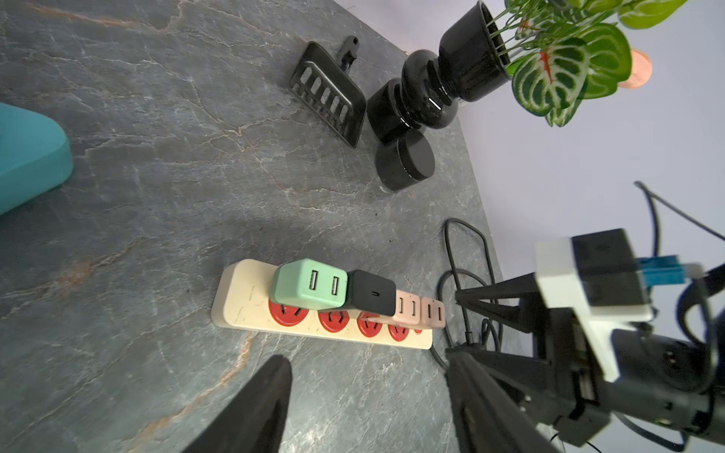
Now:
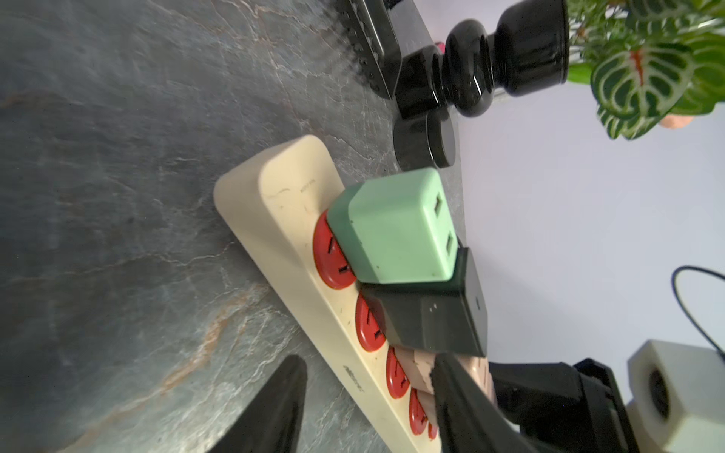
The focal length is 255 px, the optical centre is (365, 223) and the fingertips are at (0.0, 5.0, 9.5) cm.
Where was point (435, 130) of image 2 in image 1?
[406, 153]
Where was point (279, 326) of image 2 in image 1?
[292, 337]
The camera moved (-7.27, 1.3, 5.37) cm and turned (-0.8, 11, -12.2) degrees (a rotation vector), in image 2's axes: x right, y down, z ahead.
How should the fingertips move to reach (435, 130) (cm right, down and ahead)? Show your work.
In image 1: (406, 153)
Lens distortion: small
With the camera's turn undone = (406, 153) rotated by (0.8, -11, 12.2) degrees = (371, 155)
Disparity in x = 371 - 435 = -64 px
Pixels from centre = 371 - 365 = 6 px
Depth = (focal length · move right - pixels from centre · move ahead) / disparity = (255 · (-7.27) - 6 · 5.37) / (-64) = (-1853.85 - 32.22) / (-64) = -1886.07 / (-64) = 29.5 cm
Right of the camera ≈ 8.1 cm
Down from the camera ≈ -10.1 cm
From the fingertips = (right, down, depth) - fingertips = (8.1, -10.1, 29.5) - (0.0, 5.0, 9.5) = (8.1, -15.1, 20.0) cm
Would the fingertips close on that exact spot? no
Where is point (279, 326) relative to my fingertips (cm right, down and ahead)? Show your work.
In image 1: (292, 337)
Lens distortion: small
With the camera's turn undone = (292, 337) rotated by (0.8, -11, 12.2) degrees = (211, 318)
Disparity in x = 211 - 279 = -68 px
Pixels from centre = 211 - 365 = -154 px
Depth = (focal length · move right - pixels from centre · move ahead) / disparity = (255 · (-7.27) - (-154) · 5.37) / (-68) = (-1853.85 - (-826.98)) / (-68) = -1026.87 / (-68) = 15.1 cm
Right of the camera ≈ -5.1 cm
Down from the camera ≈ 5.7 cm
From the fingertips = (right, down, depth) - fingertips = (-5.1, 5.7, 15.1) - (0.0, 5.0, 9.5) = (-5.1, 0.7, 5.6) cm
Would the fingertips close on that exact spot? no
